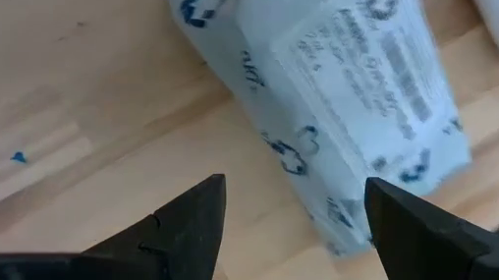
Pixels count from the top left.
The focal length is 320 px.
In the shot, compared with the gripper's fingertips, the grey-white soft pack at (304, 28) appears higher.
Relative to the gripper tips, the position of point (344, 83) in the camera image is higher.
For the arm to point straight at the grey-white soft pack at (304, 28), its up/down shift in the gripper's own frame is 5.3 centimetres up.
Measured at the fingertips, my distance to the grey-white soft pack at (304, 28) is 7.2 centimetres.
